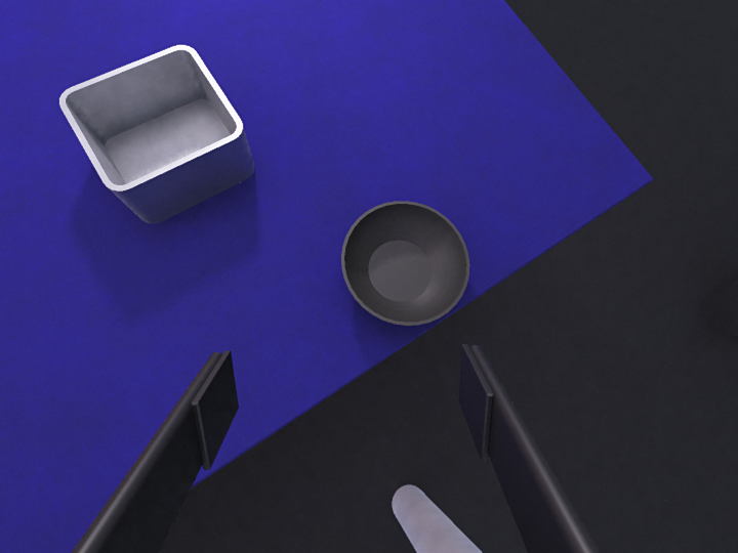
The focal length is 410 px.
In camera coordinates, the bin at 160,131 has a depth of 42.7 centimeters.
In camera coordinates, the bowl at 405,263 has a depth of 41.8 centimeters.
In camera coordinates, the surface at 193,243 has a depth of 40.3 centimeters.
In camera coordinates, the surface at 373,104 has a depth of 46.9 centimeters.
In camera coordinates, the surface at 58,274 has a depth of 38.1 centimeters.
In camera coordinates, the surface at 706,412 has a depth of 121.3 centimeters.
